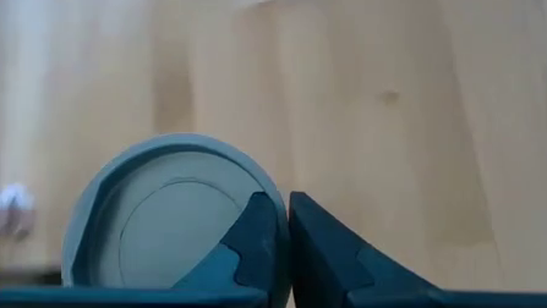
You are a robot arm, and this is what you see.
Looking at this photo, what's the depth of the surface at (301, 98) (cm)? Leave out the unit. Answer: 36.3
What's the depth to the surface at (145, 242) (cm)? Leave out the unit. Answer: 11.4
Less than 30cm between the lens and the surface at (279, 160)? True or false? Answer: false
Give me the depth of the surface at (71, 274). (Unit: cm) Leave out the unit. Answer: 10.8
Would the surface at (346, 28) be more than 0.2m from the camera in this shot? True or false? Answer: true
